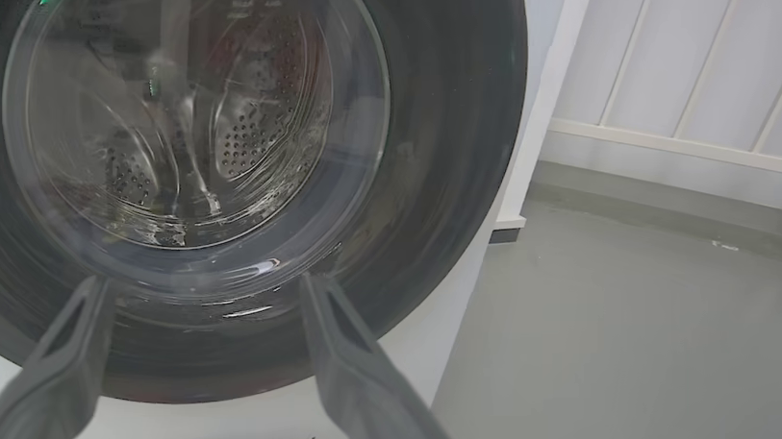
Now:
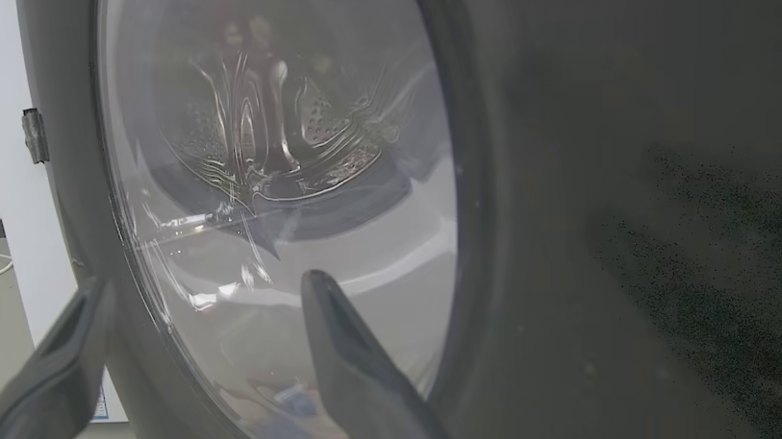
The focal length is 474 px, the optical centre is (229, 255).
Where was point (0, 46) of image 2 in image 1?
out of view
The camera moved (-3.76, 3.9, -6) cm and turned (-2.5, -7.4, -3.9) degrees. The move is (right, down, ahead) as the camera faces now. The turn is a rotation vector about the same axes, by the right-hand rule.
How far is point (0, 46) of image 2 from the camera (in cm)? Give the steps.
In image 1: out of view, so can't triangulate
Depth ≈ 40.2 cm
